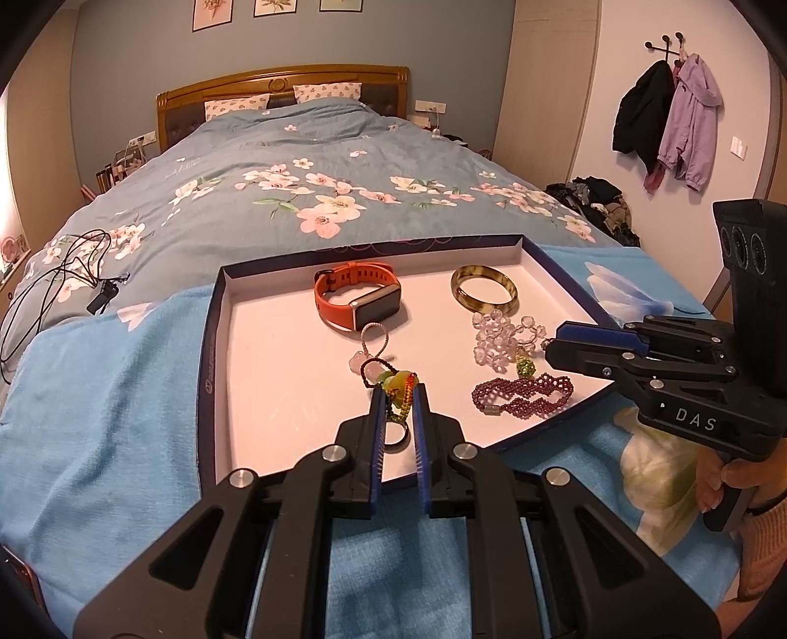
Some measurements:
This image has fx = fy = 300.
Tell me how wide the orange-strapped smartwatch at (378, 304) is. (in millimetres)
63 mm

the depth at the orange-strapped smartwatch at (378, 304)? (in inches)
8.4 in

